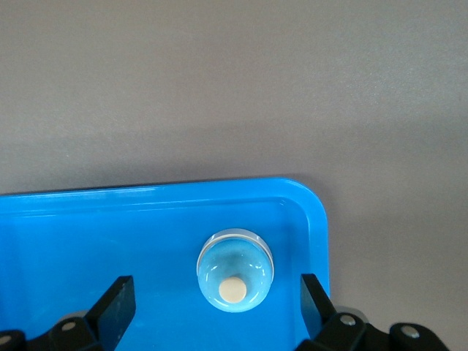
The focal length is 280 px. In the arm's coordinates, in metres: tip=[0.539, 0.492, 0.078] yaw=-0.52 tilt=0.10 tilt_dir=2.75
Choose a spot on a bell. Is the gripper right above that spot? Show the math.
Bell: at (235, 270)
Spot straight below the gripper: (227, 247)
Gap right in the picture ≈ 0.007 m
Gap up in the picture ≈ -0.014 m
Picture right, in the arm's axes = (cos(yaw), sin(yaw)) = (cos(-0.52), sin(-0.52)) = (0.868, -0.497)
Picture up, in the arm's axes = (-sin(yaw), cos(yaw)) = (0.497, 0.868)
Move = gap right × picture right + gap up × picture up = 0.007 × (0.868, -0.497) + (-0.014) × (0.497, 0.868) = (-0.001, -0.016) m
Target = tip + move = (0.539, 0.492) + (-0.001, -0.016) = (0.538, 0.476) m
Length of the move = √((-0.001)² + (-0.016)²) = 0.016 m
Lined up (within 0.02 m)? 0.016 < 0.02, so yes
